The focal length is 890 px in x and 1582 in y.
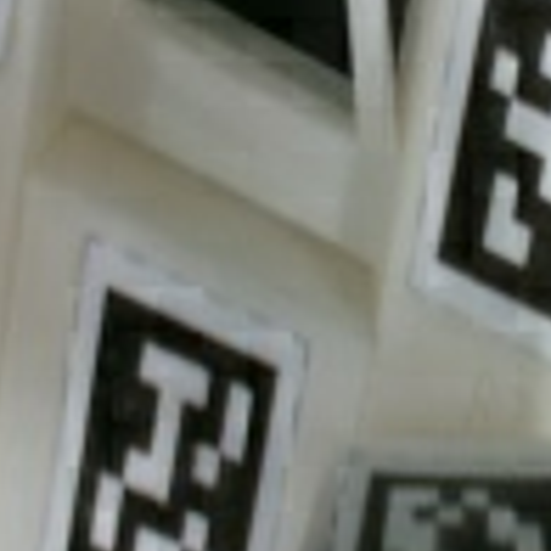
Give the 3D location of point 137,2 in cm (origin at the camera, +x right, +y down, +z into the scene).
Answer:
(-1.6, -1.8, 10.6)

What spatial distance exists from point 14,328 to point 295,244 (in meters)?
0.03

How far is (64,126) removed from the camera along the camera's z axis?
0.348 ft

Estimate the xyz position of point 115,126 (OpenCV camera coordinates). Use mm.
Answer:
(-19, -10, 107)

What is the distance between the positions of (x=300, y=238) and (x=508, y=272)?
2.5cm

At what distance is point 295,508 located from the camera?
10.3cm

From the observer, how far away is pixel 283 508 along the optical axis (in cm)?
10.3

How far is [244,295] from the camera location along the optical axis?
3.91 inches

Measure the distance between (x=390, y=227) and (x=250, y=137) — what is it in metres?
0.02

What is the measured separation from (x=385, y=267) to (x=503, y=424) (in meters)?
0.02

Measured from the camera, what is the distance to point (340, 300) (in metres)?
0.10

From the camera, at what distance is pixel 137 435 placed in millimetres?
103

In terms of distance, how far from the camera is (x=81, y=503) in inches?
4.13

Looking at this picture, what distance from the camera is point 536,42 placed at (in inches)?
3.66

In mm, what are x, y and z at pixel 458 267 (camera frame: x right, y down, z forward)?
(20, 0, 97)

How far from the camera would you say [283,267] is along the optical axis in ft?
0.33
